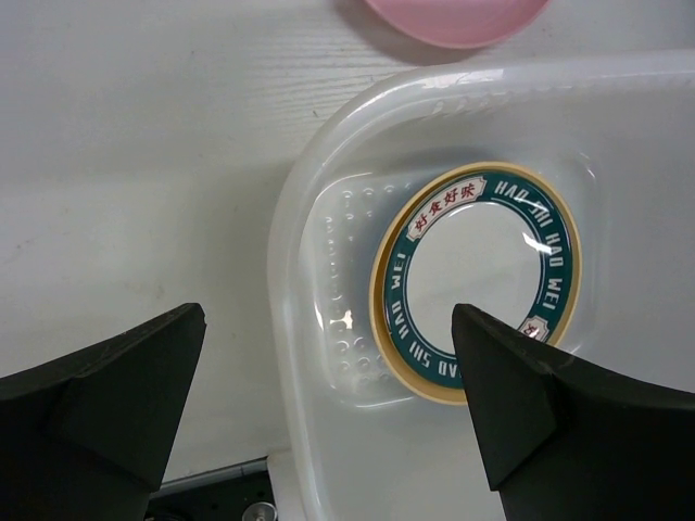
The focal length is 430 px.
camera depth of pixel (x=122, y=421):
0.093 m
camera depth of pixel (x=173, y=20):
0.282 m
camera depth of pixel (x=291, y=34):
0.302 m
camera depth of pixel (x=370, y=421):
0.378 m
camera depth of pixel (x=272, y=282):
0.191 m
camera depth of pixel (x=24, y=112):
0.272 m
